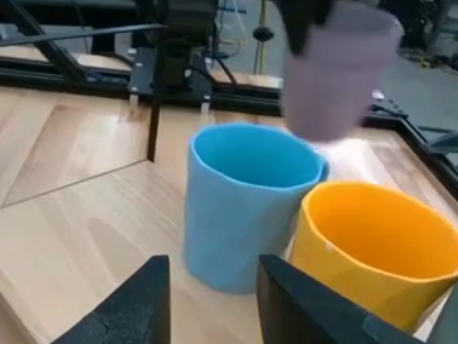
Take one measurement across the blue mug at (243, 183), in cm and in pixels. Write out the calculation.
True size ≈ 12.2 cm
Endpoints: (192, 275), (275, 128)
Size in pixels = √((275 - 192)² + (275 - 128)²) = 169 px
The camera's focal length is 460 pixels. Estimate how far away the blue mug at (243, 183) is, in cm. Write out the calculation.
Distance from the camera = focal length × true size / size in pixels = 460 × 12.2 / 169 = 33.2 cm
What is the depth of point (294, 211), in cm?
28.6
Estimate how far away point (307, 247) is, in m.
0.248
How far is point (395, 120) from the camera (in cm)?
73.9
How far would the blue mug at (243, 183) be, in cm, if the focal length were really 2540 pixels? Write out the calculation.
Distance from the camera = focal length × true size / size in pixels = 2540 × 12.2 / 169 = 183.4 cm
